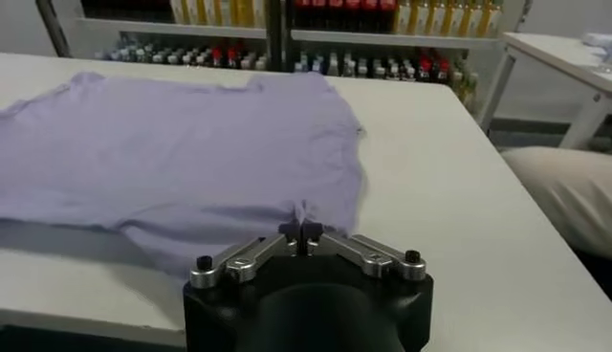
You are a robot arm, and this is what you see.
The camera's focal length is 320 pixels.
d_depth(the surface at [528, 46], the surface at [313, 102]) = 20.3 inches
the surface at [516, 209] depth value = 14.5 inches
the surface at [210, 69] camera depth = 28.4 inches
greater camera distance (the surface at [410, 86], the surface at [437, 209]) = The surface at [410, 86]
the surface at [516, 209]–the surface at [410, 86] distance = 15.5 inches
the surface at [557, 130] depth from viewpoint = 89.1 inches
